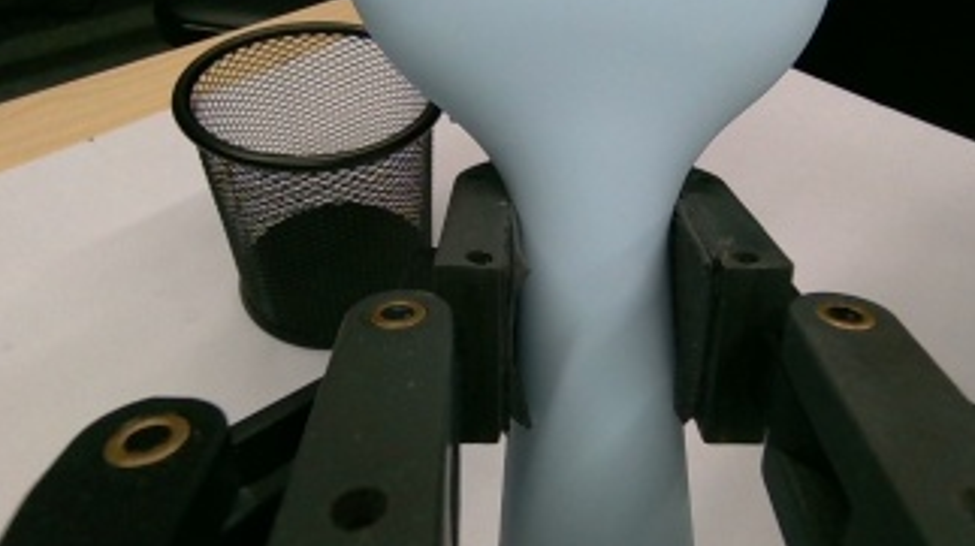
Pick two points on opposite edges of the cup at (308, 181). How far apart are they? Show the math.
Actual size ≈ 7.5 cm
Opposite edges: (220, 214), (429, 137)
Size in the image = sqrt((429 - 220)^2 + (214 - 137)^2) = 223 px
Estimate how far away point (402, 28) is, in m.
0.093
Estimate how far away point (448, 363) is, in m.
0.067
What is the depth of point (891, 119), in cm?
45.2
